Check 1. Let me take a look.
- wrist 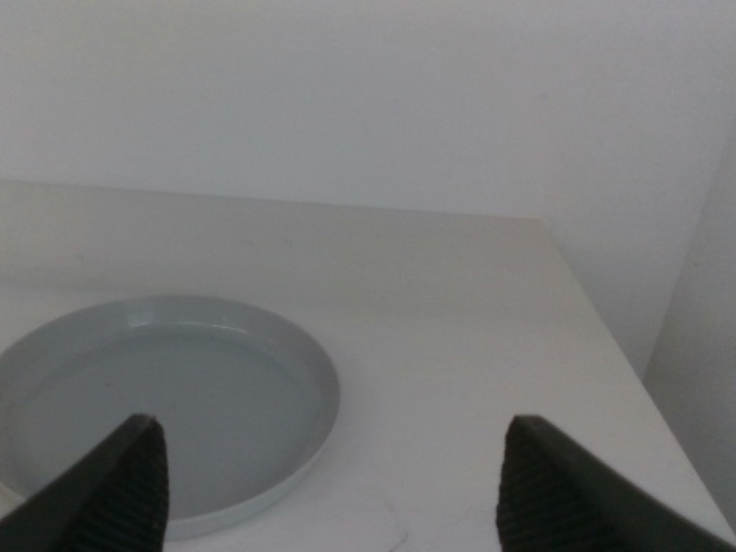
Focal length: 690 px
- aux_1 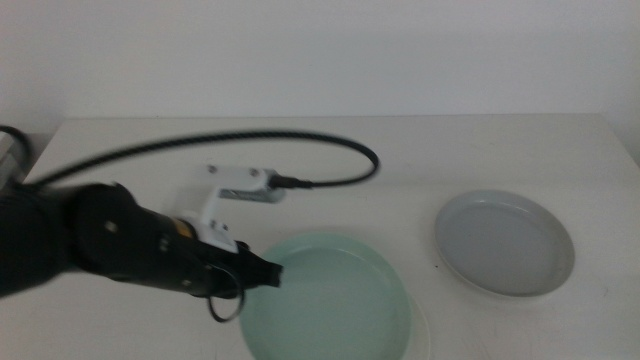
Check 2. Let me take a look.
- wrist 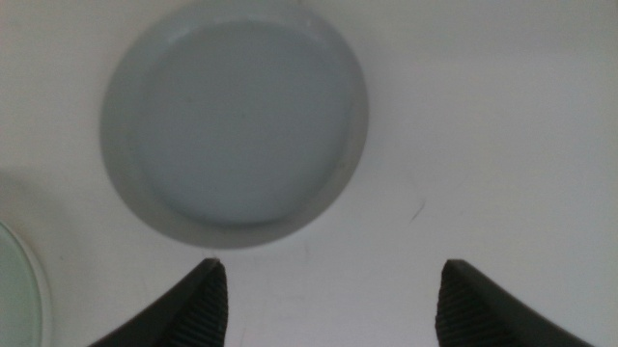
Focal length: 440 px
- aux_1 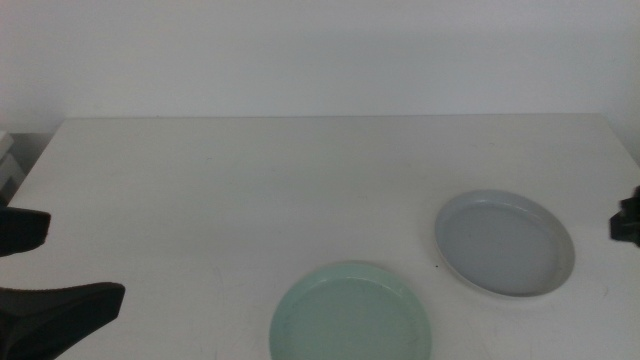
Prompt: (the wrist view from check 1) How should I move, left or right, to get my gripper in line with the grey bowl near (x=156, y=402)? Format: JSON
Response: {"value": "left"}

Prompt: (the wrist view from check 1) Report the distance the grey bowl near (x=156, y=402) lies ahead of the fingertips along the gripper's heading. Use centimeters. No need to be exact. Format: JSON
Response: {"value_cm": 24}

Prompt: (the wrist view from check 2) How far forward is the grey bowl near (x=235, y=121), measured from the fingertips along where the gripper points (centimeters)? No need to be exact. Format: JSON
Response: {"value_cm": 21}

